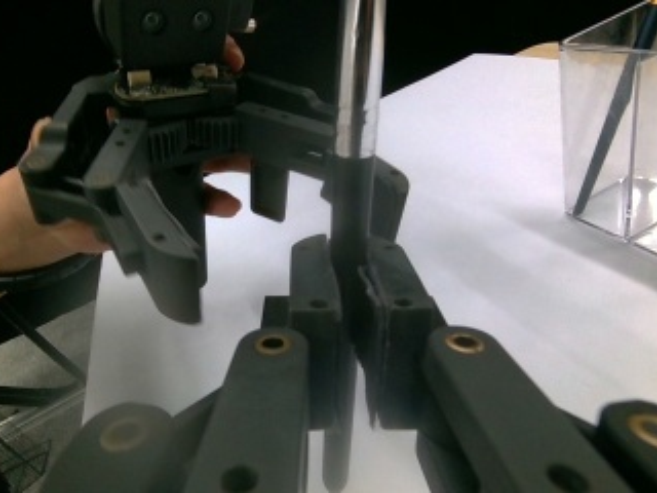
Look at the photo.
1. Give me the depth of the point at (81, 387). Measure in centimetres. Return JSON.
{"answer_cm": 135.1}
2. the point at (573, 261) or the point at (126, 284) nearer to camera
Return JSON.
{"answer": "point at (573, 261)"}
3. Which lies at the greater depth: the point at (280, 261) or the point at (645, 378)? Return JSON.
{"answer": "point at (280, 261)"}
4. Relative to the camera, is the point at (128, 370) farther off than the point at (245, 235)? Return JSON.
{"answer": false}
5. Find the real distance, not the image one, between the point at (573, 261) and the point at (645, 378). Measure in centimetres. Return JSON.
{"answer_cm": 7.4}
